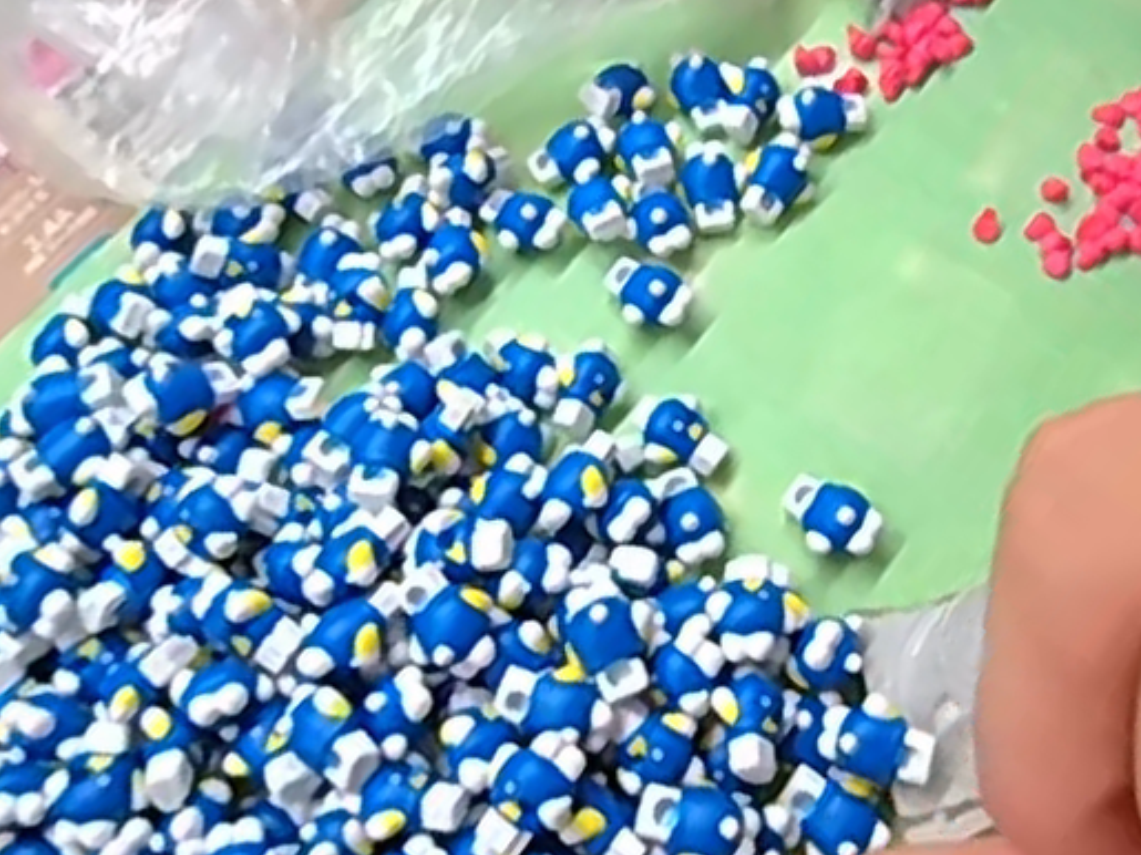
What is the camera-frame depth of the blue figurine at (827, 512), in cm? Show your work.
Edge pixels: (786, 515), (883, 515)
Actual size across the view ~ 2.1 cm
Size in the image = 883 - 786 = 97 px
Focal length ~ 1340 px
Distance = focal length * actual size / size in the image = 1340 * 2.1 / 97 = 29.0 cm
